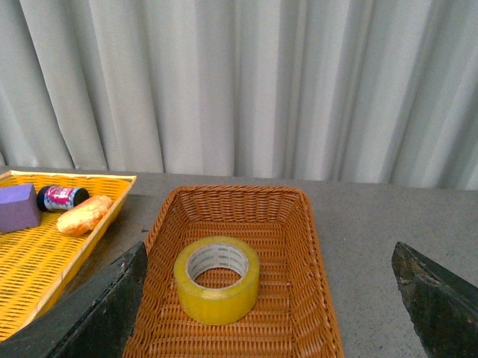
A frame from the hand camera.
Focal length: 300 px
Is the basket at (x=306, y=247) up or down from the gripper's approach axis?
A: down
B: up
A: down
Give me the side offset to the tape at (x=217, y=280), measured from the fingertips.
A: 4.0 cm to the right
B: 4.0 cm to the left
B: 4.0 cm to the left
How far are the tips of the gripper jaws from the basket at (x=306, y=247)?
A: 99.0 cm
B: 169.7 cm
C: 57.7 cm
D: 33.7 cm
D: 33.7 cm
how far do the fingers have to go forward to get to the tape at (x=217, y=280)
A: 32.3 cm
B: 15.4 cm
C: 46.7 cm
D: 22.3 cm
D: 22.3 cm
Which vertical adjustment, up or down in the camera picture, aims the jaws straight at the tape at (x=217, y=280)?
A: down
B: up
A: down
